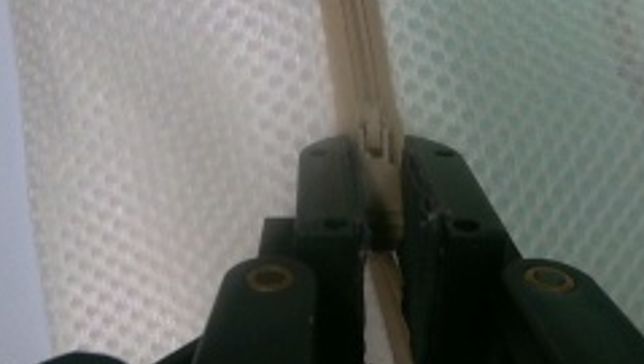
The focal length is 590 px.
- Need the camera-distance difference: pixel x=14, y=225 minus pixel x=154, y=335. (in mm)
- About 35 mm
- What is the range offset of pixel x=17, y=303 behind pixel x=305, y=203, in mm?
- About 79 mm
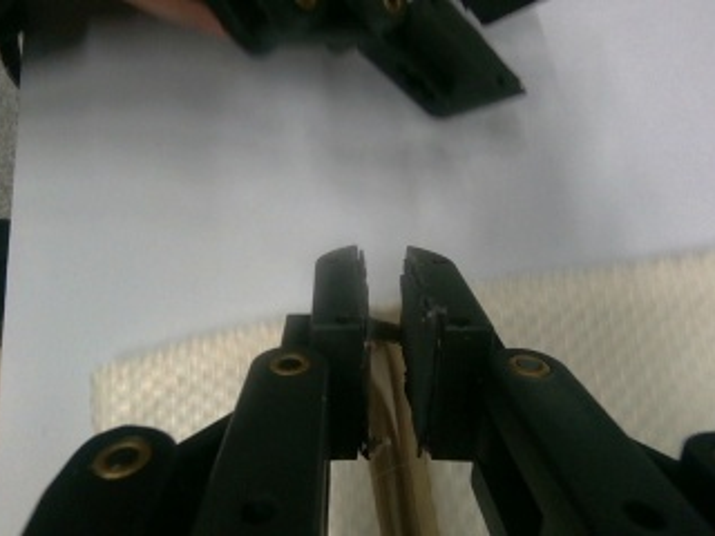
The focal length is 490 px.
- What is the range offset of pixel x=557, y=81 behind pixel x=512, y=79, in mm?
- About 38 mm
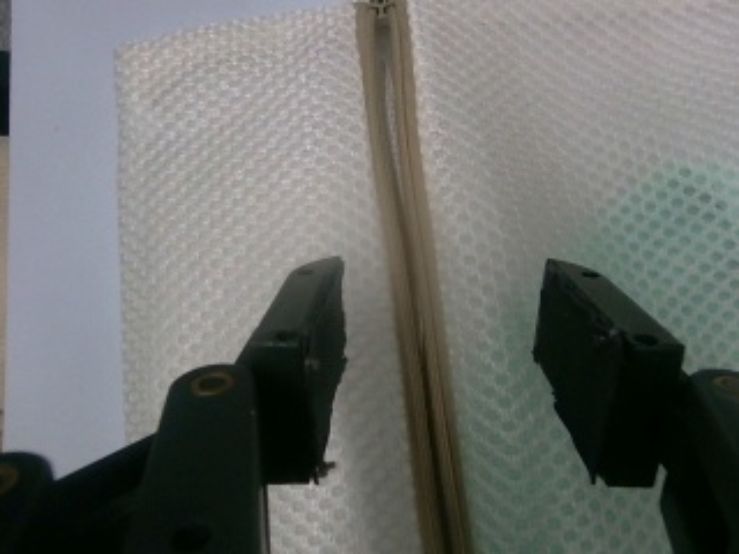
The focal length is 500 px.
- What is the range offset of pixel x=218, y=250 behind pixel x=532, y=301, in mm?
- About 21 mm
